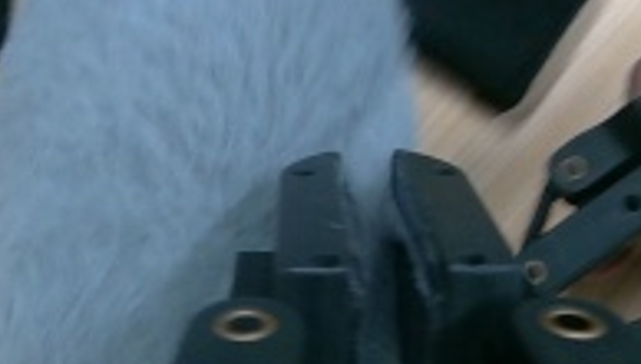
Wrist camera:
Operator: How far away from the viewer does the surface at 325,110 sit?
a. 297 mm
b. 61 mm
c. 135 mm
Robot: c. 135 mm
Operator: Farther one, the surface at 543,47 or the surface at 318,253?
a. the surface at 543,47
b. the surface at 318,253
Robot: a. the surface at 543,47
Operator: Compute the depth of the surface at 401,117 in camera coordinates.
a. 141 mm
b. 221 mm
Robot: a. 141 mm
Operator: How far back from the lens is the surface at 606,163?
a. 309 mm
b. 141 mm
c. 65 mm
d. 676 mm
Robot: b. 141 mm
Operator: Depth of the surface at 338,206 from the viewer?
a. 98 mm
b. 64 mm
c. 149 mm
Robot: a. 98 mm
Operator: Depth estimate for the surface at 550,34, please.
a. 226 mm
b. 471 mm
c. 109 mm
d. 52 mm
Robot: a. 226 mm
